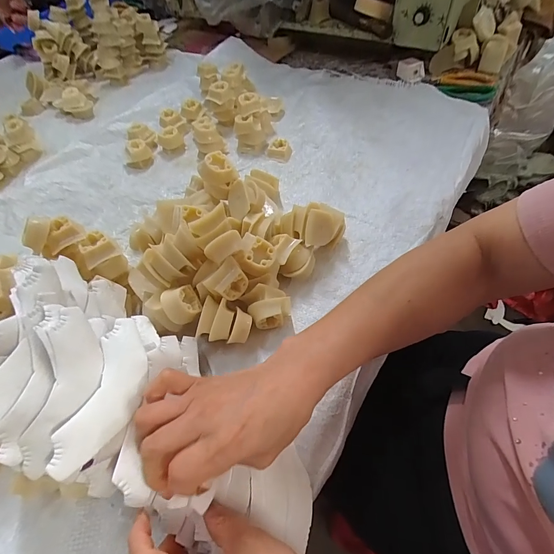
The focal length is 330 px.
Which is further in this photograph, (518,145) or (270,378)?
(518,145)

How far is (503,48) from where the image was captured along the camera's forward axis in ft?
2.236

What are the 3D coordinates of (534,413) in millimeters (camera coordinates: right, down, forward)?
(193, 103, 240)

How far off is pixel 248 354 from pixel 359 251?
0.193 metres

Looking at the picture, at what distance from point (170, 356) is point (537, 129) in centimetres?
130.3

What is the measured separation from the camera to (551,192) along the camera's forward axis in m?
0.244

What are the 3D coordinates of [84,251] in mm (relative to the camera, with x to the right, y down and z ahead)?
(-204, -26, 351)

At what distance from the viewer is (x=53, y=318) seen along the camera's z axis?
23.9 centimetres

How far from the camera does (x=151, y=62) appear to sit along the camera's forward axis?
825 millimetres

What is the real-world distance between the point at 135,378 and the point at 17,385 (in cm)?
7.4

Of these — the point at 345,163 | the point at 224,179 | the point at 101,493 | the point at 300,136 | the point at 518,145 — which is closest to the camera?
the point at 101,493

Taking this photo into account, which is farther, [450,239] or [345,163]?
[345,163]

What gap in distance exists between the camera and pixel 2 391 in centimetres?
21.2

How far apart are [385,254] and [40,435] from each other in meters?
0.382

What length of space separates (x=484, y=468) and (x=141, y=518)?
0.275 meters

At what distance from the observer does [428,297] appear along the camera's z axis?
25.6 centimetres

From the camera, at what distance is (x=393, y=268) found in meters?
0.283

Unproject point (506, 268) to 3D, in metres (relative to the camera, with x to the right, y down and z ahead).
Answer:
(0.183, -0.005, 0.265)

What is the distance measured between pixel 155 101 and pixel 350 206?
1.522ft

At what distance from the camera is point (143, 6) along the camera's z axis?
1112mm

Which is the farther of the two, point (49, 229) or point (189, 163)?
point (189, 163)

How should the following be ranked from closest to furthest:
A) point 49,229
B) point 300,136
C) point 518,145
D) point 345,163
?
point 49,229 → point 345,163 → point 300,136 → point 518,145

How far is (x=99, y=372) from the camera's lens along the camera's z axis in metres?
0.242
